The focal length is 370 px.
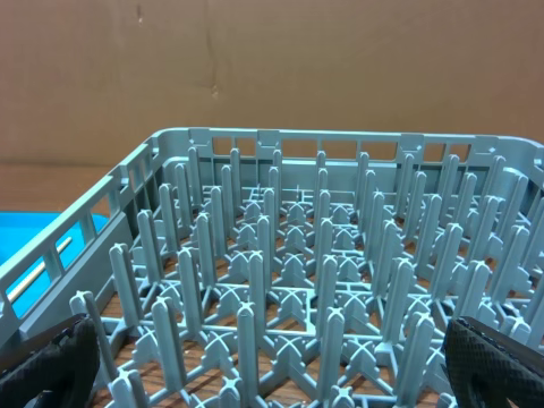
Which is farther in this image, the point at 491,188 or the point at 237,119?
the point at 237,119

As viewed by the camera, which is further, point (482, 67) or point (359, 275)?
point (482, 67)

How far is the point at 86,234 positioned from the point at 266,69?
1.162 feet

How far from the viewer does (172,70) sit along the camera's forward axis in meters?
0.557

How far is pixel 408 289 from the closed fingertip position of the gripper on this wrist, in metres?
0.190

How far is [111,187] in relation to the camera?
357 millimetres

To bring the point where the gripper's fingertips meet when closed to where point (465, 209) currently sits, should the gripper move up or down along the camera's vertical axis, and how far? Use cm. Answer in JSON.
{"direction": "up", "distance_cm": 2.8}

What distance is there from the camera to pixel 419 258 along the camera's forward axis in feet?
1.247

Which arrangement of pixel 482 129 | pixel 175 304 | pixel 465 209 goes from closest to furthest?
pixel 175 304
pixel 465 209
pixel 482 129

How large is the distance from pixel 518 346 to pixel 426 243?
1.047ft

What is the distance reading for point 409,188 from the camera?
1.537 ft

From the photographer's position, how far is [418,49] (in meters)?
0.517

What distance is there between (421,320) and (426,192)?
1.022ft

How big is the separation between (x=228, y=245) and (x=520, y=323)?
291 mm

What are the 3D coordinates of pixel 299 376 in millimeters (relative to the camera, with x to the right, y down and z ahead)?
(20, 124, 264)

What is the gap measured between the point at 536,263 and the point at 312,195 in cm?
26.0

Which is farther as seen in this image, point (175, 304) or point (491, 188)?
point (491, 188)

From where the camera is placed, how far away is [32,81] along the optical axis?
1.914 ft

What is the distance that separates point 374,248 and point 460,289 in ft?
0.285

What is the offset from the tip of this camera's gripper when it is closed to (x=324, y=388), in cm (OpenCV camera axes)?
(3.5, 8.6, 14.5)

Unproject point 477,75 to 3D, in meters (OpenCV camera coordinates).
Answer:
(0.297, -0.186, 0.527)

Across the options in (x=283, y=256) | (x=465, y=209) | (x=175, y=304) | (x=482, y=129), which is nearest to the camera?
(x=175, y=304)

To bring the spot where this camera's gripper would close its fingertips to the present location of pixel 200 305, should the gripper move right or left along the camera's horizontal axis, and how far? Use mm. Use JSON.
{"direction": "left", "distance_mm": 59}

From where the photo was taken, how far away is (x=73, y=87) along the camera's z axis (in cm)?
58.3

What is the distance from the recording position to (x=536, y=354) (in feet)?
0.234

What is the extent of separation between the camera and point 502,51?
512mm

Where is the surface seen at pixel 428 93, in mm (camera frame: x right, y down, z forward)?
(233, -164, 543)
